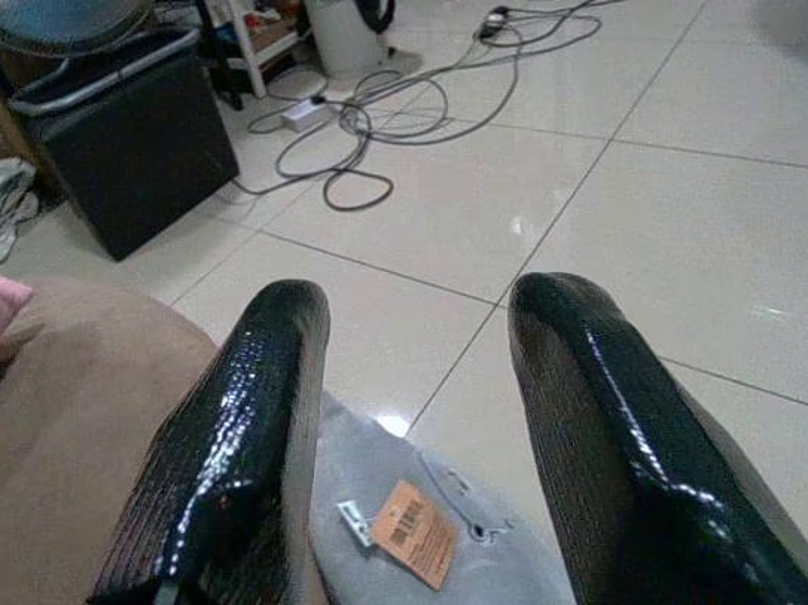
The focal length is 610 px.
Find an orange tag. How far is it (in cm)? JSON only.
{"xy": [404, 532], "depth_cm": 35.1}
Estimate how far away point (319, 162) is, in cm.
144.1
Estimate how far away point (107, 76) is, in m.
1.198
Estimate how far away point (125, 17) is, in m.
1.249
